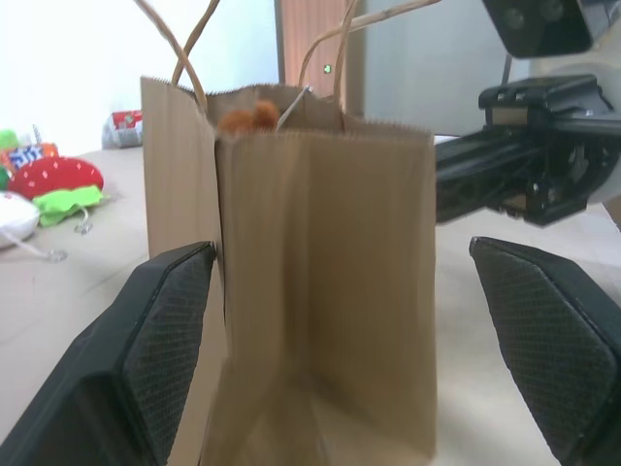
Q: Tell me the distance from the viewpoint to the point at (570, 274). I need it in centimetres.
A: 7.1cm.
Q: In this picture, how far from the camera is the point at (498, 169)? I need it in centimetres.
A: 14.5cm.
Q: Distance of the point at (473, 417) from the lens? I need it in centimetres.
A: 17.5cm.
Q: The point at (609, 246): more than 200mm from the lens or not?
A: Yep.
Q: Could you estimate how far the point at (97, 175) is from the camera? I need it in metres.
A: 0.448m.
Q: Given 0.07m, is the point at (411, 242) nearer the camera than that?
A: Nope.
